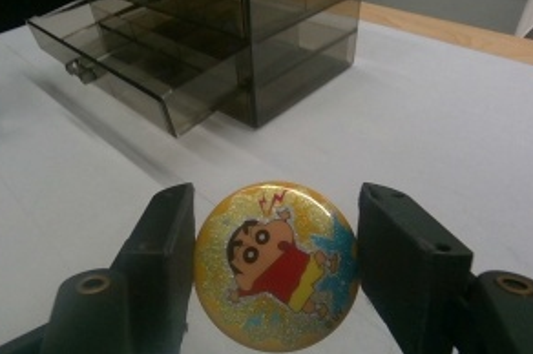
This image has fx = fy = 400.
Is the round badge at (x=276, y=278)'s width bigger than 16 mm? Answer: yes
